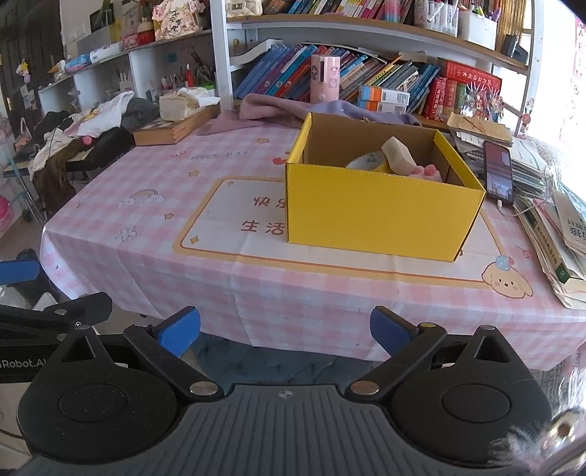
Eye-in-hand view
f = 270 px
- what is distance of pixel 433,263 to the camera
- ~334 millimetres
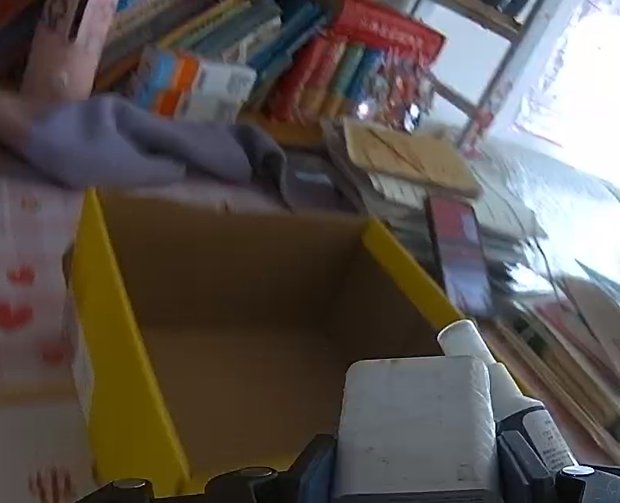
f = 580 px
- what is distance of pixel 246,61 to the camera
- ~772 millimetres
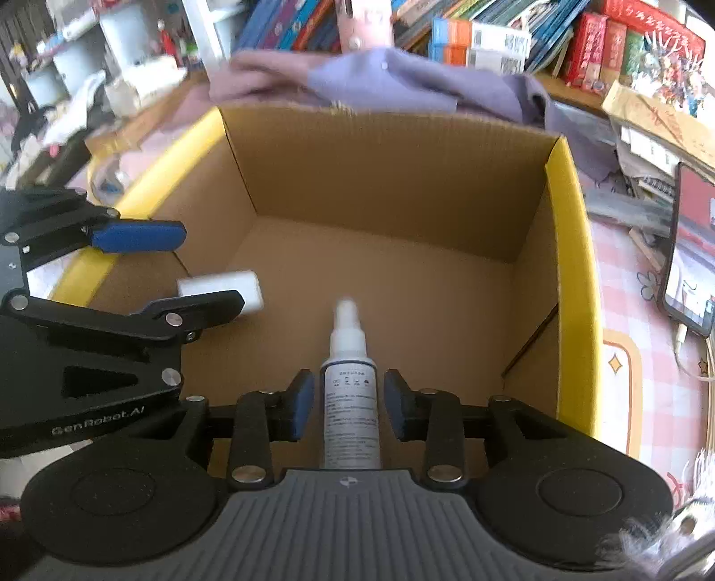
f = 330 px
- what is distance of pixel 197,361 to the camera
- ~230 millimetres
